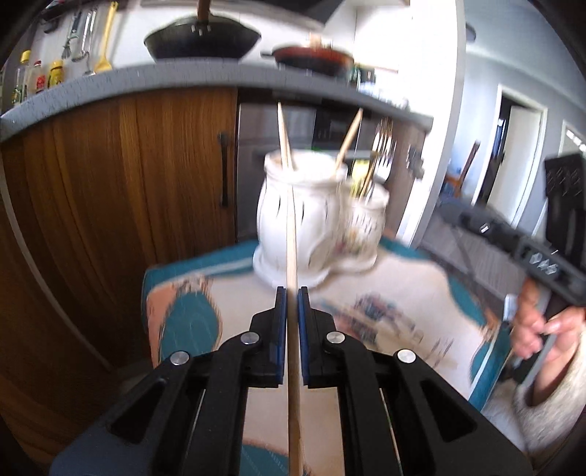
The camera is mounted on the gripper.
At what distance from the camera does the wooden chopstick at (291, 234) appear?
15.0cm
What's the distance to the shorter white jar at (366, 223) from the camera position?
26.0cm
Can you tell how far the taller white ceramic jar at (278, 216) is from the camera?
21.7cm
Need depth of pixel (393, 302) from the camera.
27.6cm
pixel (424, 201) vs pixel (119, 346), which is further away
pixel (424, 201)
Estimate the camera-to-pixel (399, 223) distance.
123.1cm
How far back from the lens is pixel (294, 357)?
10.4cm
